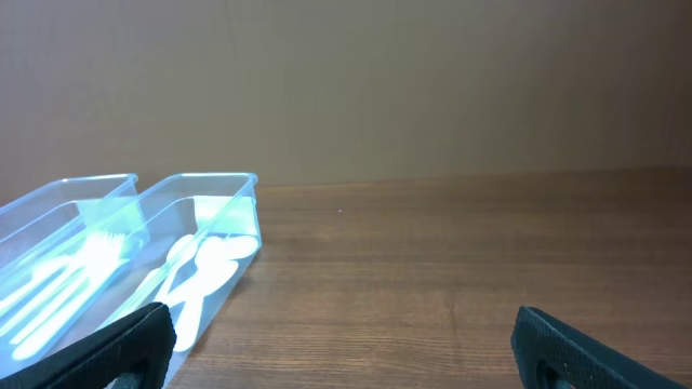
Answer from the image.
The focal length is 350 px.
Judging from the image, how far is the surface at x=54, y=159 from the surface at x=327, y=141?
Answer:
53.4 cm
Looking at this photo, what's the depth of the surface at x=436, y=283?
Answer:
37.4 cm
Could you estimate how much farther the surface at x=54, y=159 is from the camera than the surface at x=531, y=21?
Answer:
16.4 cm
What margin of depth does the surface at x=21, y=163 have over the surface at x=211, y=86?
Answer:
9.5 cm
Work out which of the surface at x=542, y=271 and the surface at x=327, y=141 is closer to the camera.
Answer:
The surface at x=542, y=271
Give an estimate of the distance between the surface at x=211, y=86 and the surface at x=436, y=283.
Answer:
47.2 cm
